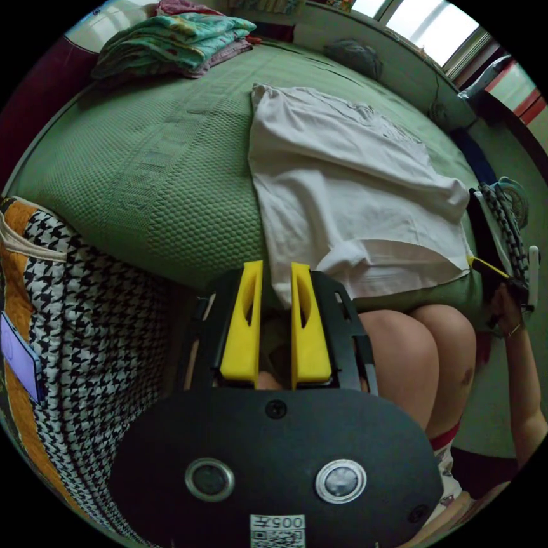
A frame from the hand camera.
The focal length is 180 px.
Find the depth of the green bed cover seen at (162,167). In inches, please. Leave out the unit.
7.9
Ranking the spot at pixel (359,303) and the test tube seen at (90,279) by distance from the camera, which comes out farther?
not visible
